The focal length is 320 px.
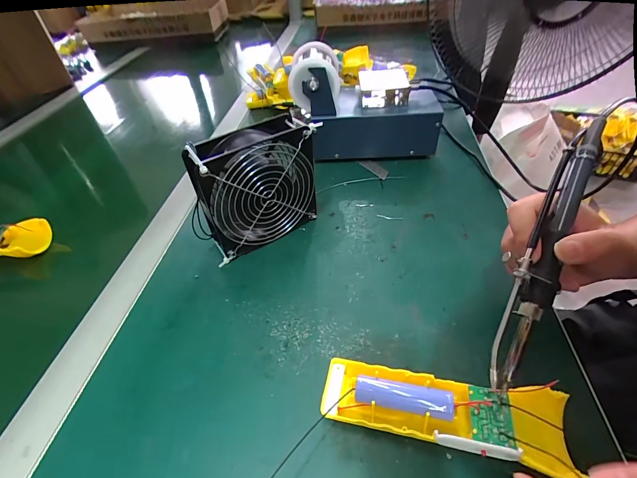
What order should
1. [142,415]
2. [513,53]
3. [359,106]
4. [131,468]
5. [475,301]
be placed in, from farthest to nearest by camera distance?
1. [513,53]
2. [359,106]
3. [475,301]
4. [142,415]
5. [131,468]

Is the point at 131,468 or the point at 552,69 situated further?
the point at 552,69

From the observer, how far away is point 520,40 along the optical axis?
25.18 inches

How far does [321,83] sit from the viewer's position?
1.336ft

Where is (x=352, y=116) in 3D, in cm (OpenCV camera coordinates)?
(4.6, -16.3, 43.0)

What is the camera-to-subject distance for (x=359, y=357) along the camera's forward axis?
275mm

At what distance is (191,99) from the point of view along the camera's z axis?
1.303 metres

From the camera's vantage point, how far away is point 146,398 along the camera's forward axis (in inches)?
10.40

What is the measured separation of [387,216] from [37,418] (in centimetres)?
37.4

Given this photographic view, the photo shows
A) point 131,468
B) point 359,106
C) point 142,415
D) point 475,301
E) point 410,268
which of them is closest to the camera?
point 131,468

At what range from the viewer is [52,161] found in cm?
77.1

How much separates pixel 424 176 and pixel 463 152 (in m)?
0.075

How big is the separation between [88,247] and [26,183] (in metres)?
0.210

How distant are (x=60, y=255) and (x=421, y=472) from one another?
467mm

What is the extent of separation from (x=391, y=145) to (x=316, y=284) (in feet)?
0.803

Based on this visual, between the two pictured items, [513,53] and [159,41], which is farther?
[159,41]

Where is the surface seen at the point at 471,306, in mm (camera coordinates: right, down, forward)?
(141, 62, 299)

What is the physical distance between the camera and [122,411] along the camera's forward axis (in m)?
0.259

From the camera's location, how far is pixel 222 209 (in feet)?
1.035

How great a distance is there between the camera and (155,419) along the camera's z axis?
253 millimetres

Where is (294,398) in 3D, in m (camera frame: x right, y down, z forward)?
(-0.019, 0.125, 0.255)

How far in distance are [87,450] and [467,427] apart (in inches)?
10.88

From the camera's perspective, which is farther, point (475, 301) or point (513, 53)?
point (513, 53)
